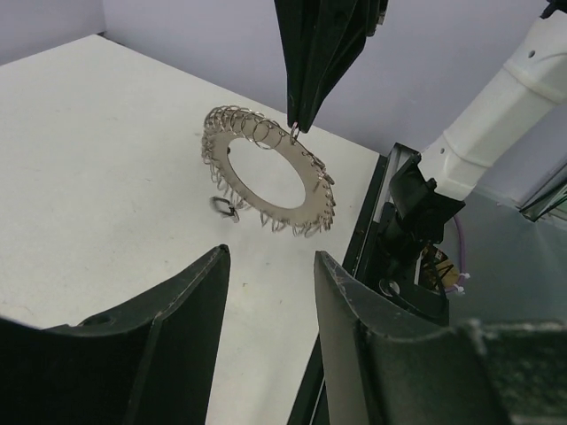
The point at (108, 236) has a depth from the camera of 43.9 centimetres.
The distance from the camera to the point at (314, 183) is 26.7 centimetres.
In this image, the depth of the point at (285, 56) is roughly 21.8 centimetres.
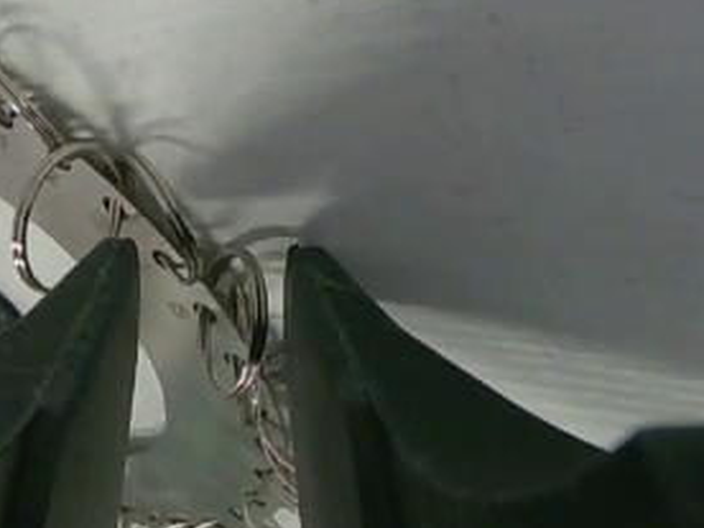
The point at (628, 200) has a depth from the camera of 11.8 centimetres.
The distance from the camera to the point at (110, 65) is 14.0 centimetres.
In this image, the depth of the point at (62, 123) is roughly 15.4 centimetres.
